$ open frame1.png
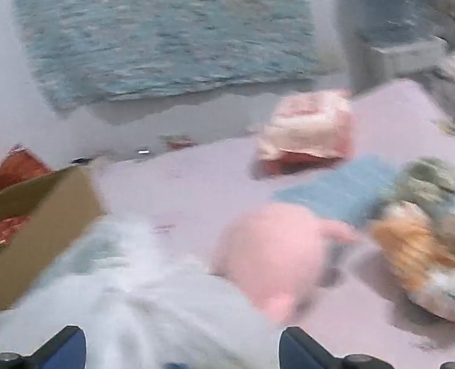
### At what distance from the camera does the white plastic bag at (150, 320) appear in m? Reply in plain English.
Along the camera's viewing axis, the white plastic bag at (150, 320) is 0.257m out.

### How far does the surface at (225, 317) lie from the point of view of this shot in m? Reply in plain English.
The distance between the lens and the surface at (225, 317) is 0.280m.

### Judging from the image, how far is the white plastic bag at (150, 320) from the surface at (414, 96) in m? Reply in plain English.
The Euclidean distance from the white plastic bag at (150, 320) to the surface at (414, 96) measures 0.627m.

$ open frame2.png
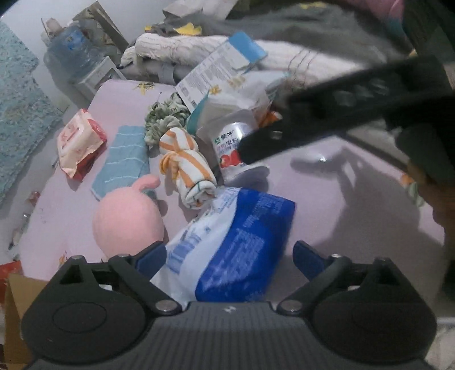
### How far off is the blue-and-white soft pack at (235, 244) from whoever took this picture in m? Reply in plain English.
The depth of the blue-and-white soft pack at (235, 244) is 0.145m.

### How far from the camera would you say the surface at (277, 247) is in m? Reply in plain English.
The depth of the surface at (277, 247) is 0.154m.

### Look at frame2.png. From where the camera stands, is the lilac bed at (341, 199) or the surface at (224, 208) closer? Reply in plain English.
Comparing the lilac bed at (341, 199) with the surface at (224, 208), the nearer to the camera is the surface at (224, 208).

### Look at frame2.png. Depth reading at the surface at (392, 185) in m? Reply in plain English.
The distance from the camera to the surface at (392, 185) is 0.185m.

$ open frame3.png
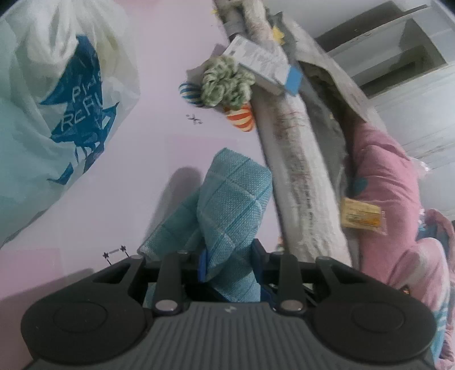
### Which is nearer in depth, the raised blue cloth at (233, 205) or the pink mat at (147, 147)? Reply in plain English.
In the depth comparison of the raised blue cloth at (233, 205) and the pink mat at (147, 147), the closer one is the raised blue cloth.

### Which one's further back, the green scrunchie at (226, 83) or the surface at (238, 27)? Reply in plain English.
Comparing the surface at (238, 27) and the green scrunchie at (226, 83), the more distant object is the surface at (238, 27).

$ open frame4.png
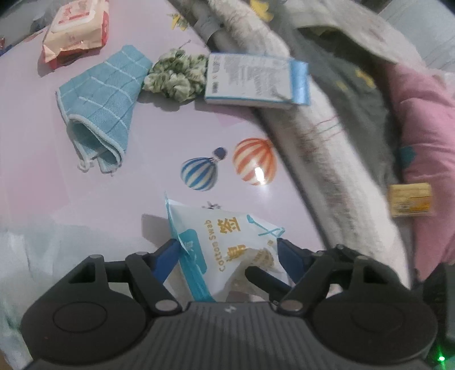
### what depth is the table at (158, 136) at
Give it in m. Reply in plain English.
The z-distance from the camera to the table at (158, 136) is 0.239m.

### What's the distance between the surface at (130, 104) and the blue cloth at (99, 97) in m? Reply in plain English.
Between the surface at (130, 104) and the blue cloth at (99, 97), the distance is 0.042m.

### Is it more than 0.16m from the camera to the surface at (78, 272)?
no

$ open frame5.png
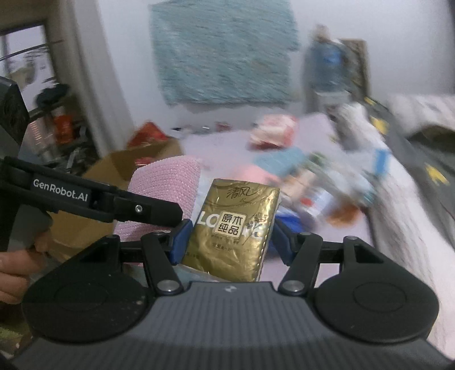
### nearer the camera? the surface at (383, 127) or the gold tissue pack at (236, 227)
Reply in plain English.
In the depth comparison of the surface at (383, 127) and the gold tissue pack at (236, 227), the closer one is the gold tissue pack at (236, 227).

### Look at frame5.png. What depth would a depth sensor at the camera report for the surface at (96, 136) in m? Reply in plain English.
The surface at (96, 136) sits 1.630m from the camera.

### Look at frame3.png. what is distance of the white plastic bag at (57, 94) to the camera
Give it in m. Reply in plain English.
The image puts the white plastic bag at (57, 94) at a depth of 0.077m.

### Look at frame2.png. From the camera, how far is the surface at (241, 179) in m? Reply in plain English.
The surface at (241, 179) has a depth from the camera of 0.199m.

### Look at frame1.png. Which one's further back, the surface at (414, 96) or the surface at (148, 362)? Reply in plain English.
Given the surface at (414, 96) and the surface at (148, 362), the farther one from the lens is the surface at (414, 96).

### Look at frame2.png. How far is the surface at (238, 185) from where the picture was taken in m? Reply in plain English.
The camera is separated from the surface at (238, 185) by 0.205m.

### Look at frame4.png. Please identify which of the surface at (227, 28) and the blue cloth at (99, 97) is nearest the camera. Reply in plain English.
Of the surface at (227, 28) and the blue cloth at (99, 97), the one in front from the camera's view is the blue cloth at (99, 97).

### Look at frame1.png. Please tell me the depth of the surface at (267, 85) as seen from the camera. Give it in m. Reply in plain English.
The surface at (267, 85) is at a depth of 1.950m.

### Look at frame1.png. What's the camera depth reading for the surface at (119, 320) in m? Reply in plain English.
The surface at (119, 320) lies at roughly 0.247m from the camera.

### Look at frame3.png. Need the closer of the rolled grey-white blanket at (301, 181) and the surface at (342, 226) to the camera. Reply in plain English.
From the camera's viewpoint, the closer of the rolled grey-white blanket at (301, 181) and the surface at (342, 226) is the rolled grey-white blanket at (301, 181).

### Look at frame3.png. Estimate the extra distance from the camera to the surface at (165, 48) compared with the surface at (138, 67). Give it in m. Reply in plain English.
The distance from the camera to the surface at (165, 48) exceeds that to the surface at (138, 67) by 0.035m.

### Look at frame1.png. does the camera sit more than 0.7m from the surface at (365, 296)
no

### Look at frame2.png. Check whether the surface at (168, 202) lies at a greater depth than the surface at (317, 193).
yes

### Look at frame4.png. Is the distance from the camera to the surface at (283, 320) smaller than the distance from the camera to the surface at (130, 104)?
yes

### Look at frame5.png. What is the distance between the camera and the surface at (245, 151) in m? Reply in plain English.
In camera coordinates, the surface at (245, 151) has a depth of 0.719m.

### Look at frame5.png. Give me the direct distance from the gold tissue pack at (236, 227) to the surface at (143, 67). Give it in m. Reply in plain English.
The actual distance between the gold tissue pack at (236, 227) and the surface at (143, 67) is close to 2.177m.

